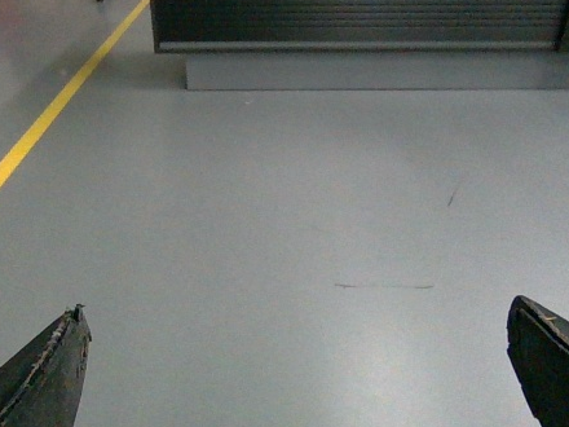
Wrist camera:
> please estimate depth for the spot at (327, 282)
107.2 cm.
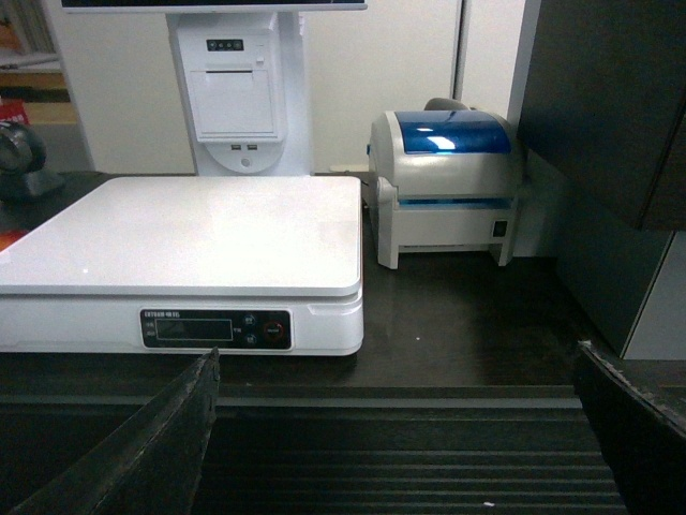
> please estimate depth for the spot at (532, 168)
50.5 cm.
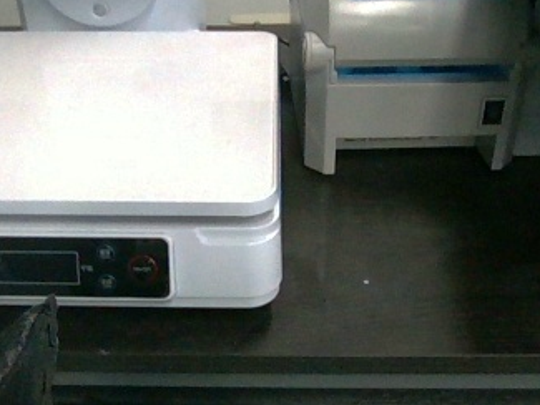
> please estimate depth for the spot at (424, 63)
50.3 cm.
